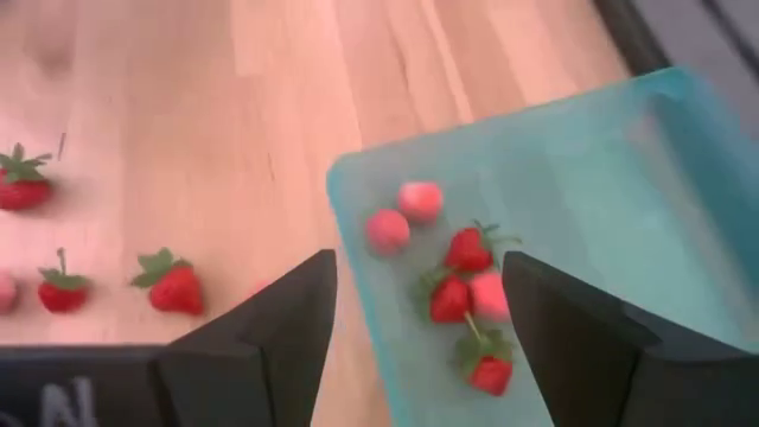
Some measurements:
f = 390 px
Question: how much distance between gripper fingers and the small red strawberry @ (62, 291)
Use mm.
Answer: It measures 259 millimeters.

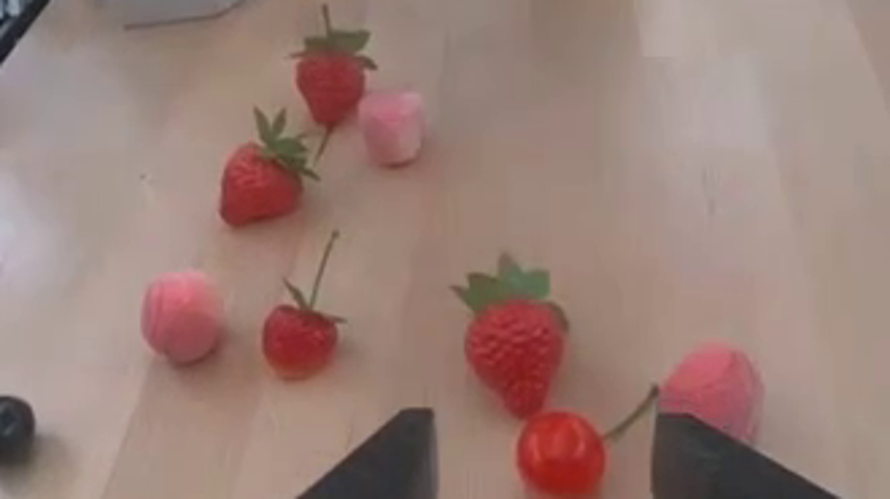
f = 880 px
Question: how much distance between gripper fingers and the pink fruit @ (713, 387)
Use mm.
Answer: It measures 150 millimeters.

